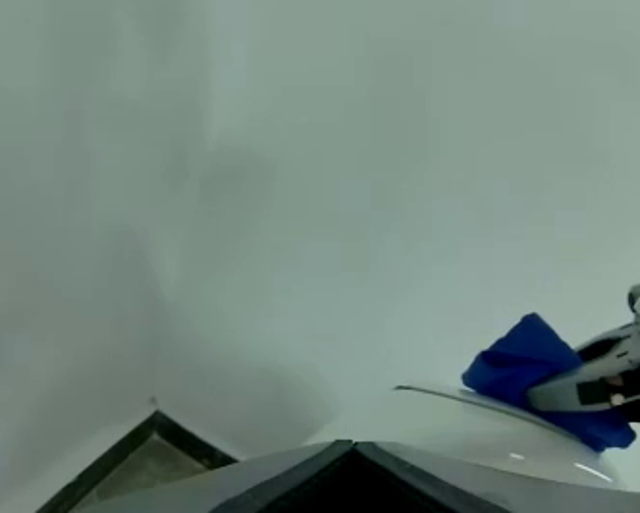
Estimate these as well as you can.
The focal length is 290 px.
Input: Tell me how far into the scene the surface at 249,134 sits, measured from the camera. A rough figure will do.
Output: 51 cm
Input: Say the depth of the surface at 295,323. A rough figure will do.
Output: 52 cm
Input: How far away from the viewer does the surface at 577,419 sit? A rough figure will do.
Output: 16 cm
